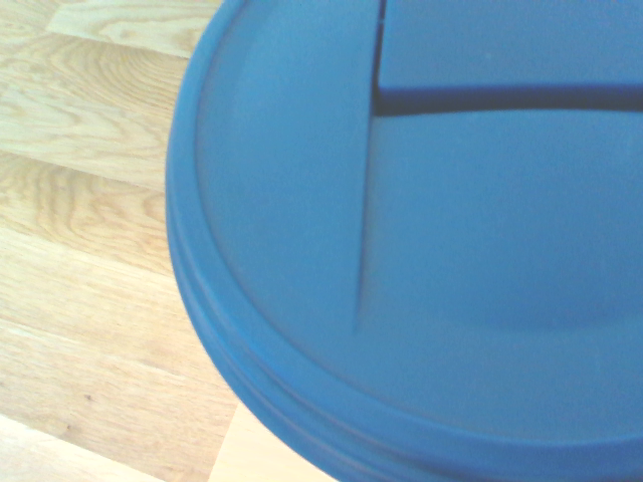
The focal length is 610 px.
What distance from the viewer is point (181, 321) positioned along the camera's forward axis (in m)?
0.34

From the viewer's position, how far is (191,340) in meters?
0.34
